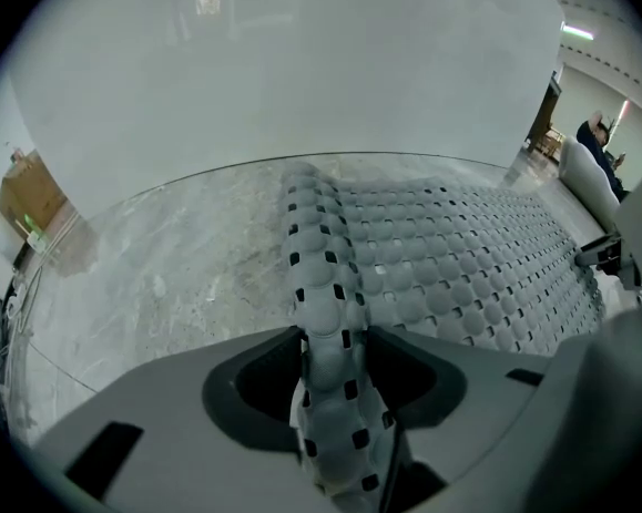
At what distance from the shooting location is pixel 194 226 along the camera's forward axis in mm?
184

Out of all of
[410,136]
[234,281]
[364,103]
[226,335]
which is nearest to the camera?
[226,335]

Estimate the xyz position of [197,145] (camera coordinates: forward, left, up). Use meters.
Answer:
(0.221, 0.215, 0.186)

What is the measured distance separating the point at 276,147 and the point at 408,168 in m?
0.23

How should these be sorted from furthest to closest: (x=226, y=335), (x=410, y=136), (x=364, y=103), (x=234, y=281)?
(x=410, y=136), (x=364, y=103), (x=234, y=281), (x=226, y=335)

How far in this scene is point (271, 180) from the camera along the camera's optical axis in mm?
230

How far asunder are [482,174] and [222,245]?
50.8 cm

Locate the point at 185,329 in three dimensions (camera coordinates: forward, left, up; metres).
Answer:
(0.122, 0.119, -0.065)

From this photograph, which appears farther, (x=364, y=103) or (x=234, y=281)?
(x=364, y=103)

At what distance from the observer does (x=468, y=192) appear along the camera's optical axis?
160 millimetres

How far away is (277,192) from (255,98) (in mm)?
160

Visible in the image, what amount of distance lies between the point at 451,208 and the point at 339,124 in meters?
0.23

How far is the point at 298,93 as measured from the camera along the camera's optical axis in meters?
0.19

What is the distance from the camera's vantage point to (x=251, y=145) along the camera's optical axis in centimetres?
24.5

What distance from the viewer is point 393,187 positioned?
0.510 ft

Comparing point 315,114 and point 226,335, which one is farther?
point 315,114

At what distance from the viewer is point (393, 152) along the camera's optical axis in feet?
0.92

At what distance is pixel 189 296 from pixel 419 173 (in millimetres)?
358

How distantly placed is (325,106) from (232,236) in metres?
0.24

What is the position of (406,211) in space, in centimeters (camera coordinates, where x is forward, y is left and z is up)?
(14.2, -7.9, 4.2)

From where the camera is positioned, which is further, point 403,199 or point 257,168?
point 257,168

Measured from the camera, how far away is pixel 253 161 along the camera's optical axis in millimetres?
267

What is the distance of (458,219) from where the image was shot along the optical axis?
13.6 cm
